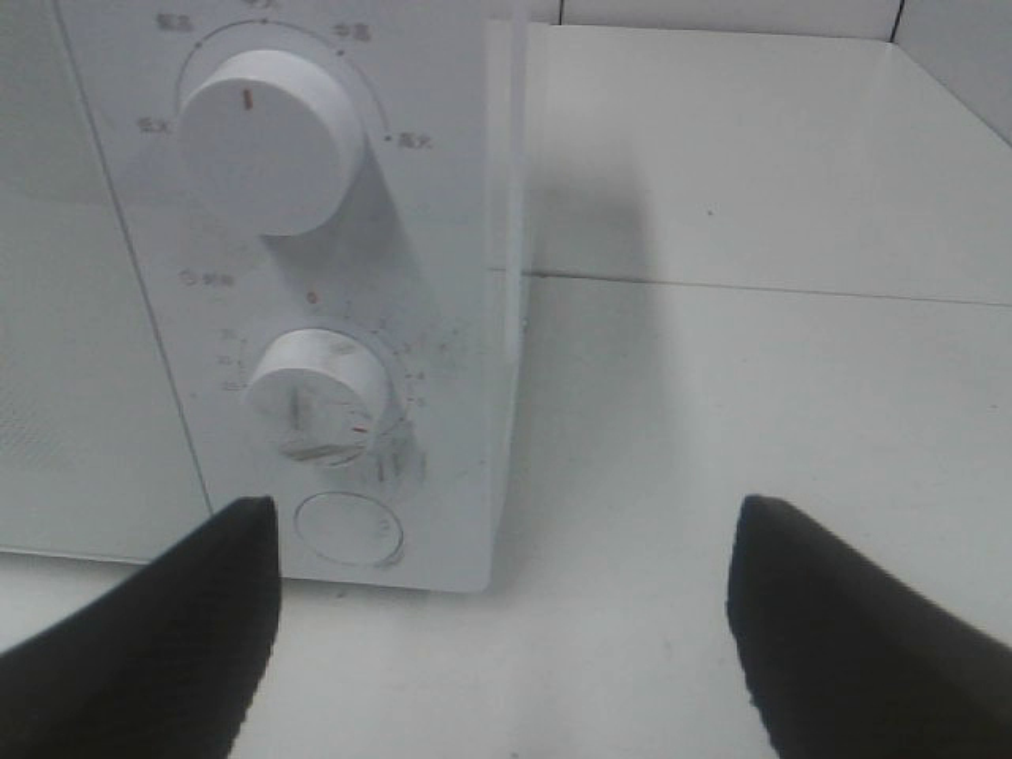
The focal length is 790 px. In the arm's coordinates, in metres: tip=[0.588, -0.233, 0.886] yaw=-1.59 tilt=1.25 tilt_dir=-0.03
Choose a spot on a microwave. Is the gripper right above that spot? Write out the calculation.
Microwave: pixel (307, 253)
Going straight down, the gripper lands: below the image
Offset right in the image: about -0.049 m
Offset up in the image: about 0.098 m
Image right, in the arm's axes = (cos(yaw), sin(yaw)) = (cos(-1.59), sin(-1.59)) = (-0.019, -1.000)
Image up, in the arm's axes = (-sin(yaw), cos(yaw)) = (1.000, -0.019)
Move = offset right * image right + offset up * image up = -0.049 * (-0.019, -1.000) + 0.098 * (1.000, -0.019) = (0.099, 0.047) m
New position = tip + move = (0.588, -0.233) + (0.099, 0.047) = (0.687, -0.186) m
Distance to move = sqrt(0.099^2 + 0.047^2) = 0.110 m
Lined up (within 0.02 m)? 0.110 >= 0.02, so no
